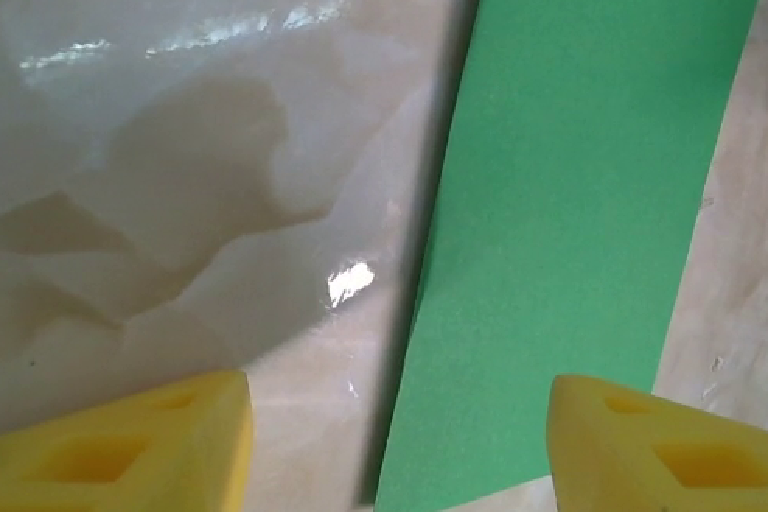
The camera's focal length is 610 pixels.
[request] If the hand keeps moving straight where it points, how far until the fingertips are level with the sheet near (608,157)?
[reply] 67 mm
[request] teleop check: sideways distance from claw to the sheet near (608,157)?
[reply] 50 mm to the right
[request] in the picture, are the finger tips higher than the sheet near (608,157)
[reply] no
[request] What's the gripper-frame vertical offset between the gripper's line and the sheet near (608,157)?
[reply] 11 mm up
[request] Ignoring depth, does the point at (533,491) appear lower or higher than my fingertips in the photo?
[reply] lower
